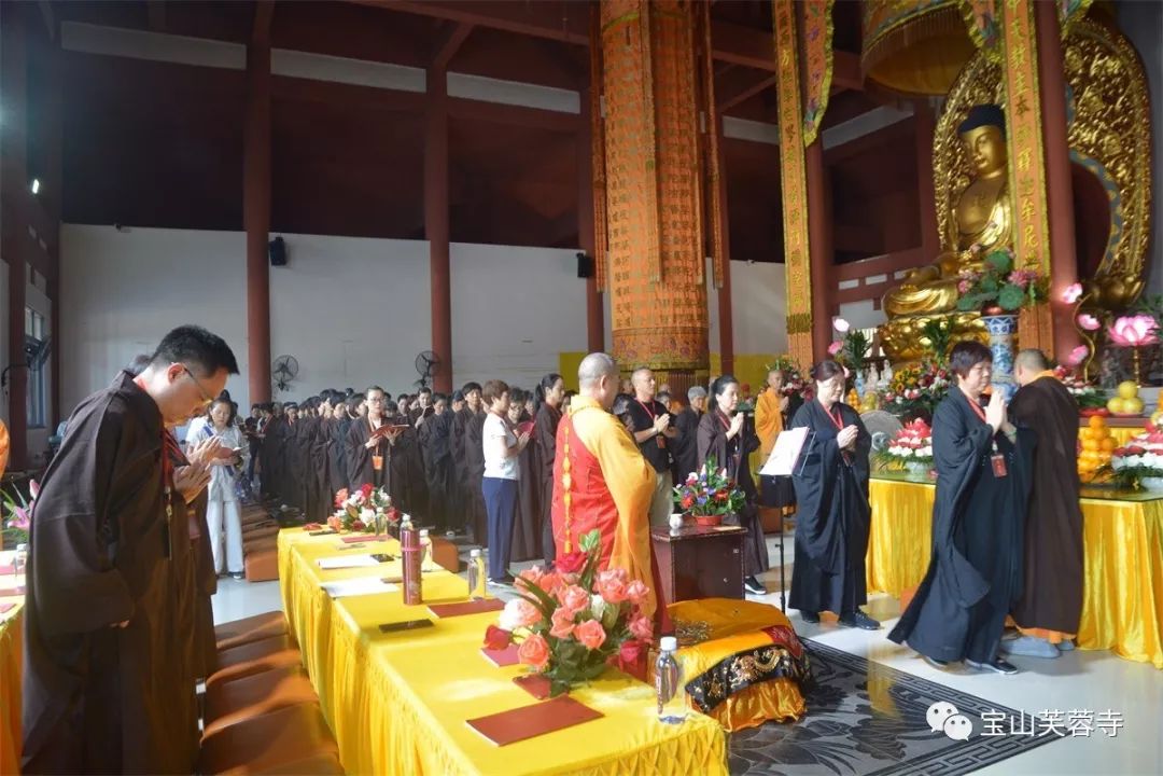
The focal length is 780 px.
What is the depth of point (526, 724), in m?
1.540
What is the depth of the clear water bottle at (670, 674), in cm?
158.7
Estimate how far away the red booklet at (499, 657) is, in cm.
193.5
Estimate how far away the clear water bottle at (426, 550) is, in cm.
309.8
